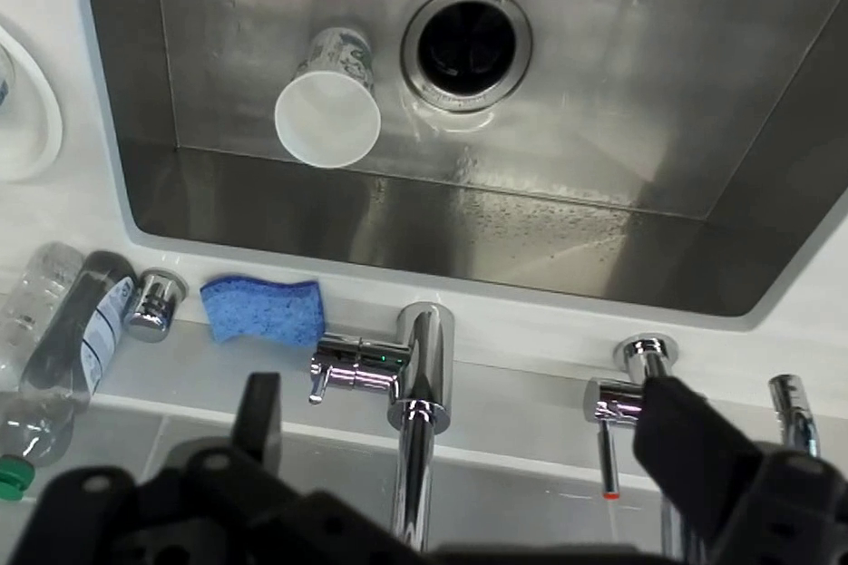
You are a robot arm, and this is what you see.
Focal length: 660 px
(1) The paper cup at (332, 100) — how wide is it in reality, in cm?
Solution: ~8.1 cm
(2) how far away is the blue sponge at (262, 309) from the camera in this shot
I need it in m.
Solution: ~0.615 m
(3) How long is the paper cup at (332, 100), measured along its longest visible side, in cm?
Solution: ~12.4 cm
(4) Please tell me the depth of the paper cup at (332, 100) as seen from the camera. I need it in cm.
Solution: ~55.4 cm
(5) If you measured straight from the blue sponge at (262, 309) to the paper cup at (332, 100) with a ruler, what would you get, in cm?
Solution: ~19.4 cm
